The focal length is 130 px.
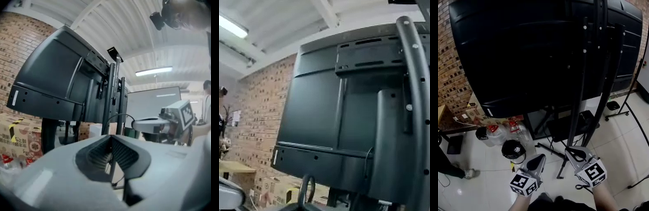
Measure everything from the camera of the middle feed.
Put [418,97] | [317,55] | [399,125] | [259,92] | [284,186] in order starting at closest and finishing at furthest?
[418,97] < [399,125] < [317,55] < [284,186] < [259,92]

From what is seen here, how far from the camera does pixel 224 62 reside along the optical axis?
6.972ft

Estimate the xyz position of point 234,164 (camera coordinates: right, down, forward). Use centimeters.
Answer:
(-125.5, 76.9, 143.1)

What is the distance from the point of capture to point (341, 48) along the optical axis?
0.45 meters

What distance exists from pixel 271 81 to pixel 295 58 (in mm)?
472

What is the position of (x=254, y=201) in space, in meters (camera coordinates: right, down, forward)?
(-0.902, 1.221, 1.241)

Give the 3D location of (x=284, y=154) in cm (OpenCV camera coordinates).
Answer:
(-14.9, 17.8, 44.2)

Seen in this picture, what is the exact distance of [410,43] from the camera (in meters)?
0.30

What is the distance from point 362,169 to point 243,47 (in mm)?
2673

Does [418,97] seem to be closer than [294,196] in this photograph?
Yes

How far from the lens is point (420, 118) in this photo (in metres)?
0.23

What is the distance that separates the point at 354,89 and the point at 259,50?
2.55 m

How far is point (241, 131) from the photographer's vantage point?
1.86 meters

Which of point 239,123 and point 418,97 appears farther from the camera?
point 239,123

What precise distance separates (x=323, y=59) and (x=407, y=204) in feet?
1.89

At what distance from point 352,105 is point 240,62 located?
2.80 m

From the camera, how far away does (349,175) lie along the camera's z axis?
335 millimetres

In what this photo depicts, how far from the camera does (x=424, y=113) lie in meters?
0.23

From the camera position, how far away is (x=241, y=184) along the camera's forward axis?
1455 millimetres

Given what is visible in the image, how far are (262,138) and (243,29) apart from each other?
147.3 cm

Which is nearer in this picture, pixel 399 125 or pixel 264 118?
pixel 399 125

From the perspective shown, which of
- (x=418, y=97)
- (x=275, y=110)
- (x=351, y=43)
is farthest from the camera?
(x=275, y=110)

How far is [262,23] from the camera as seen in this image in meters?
1.83
